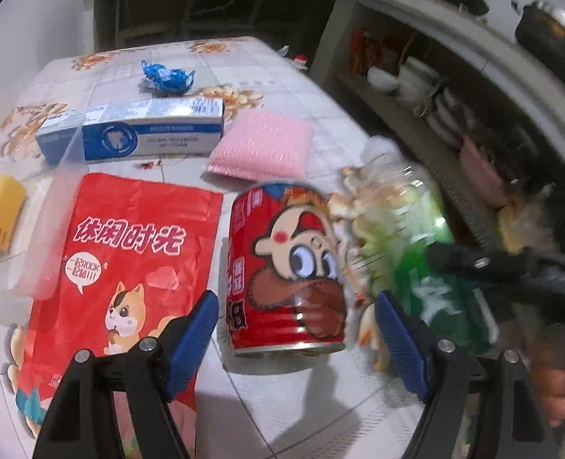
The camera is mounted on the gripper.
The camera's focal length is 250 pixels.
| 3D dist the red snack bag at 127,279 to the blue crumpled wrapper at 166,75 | 24.7 cm |
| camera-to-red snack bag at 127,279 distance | 14.0 cm |
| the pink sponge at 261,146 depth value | 19.9 cm |
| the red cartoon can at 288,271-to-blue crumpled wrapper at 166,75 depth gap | 13.4 cm |
